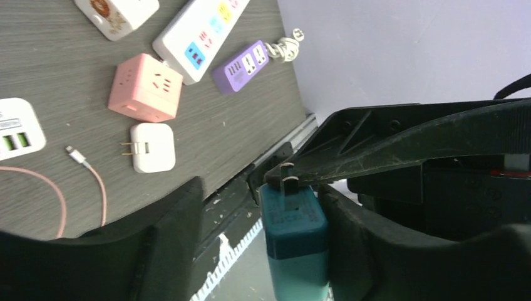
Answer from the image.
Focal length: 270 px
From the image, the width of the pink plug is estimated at 7.7cm.
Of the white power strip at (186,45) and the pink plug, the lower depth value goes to the pink plug.
